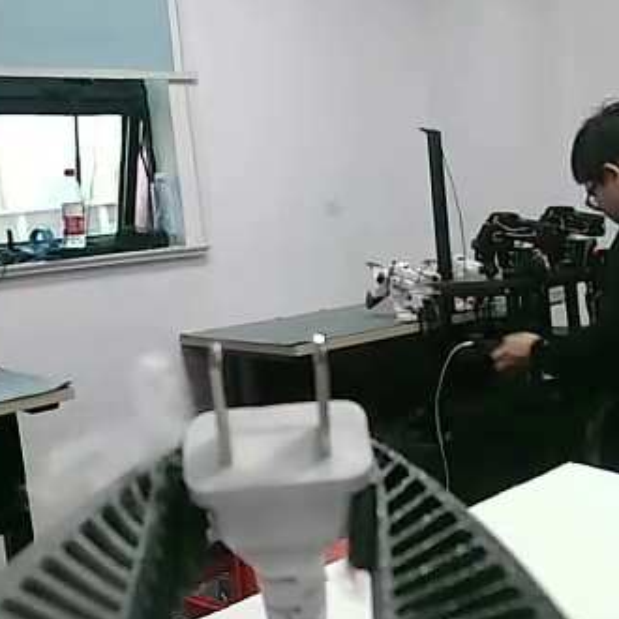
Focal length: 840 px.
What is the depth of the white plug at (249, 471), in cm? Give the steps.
Physical size ≈ 2.3 cm
Edges: (182, 452), (350, 500)
Size in pixels = √((350 - 182)² + (500 - 452)²) = 175 px
Depth = focal length × physical size / size in pixels = 840 × 2.3 / 175 = 11.0 cm
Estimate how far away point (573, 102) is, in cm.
289.2
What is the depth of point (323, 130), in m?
2.905
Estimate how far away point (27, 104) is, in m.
2.488
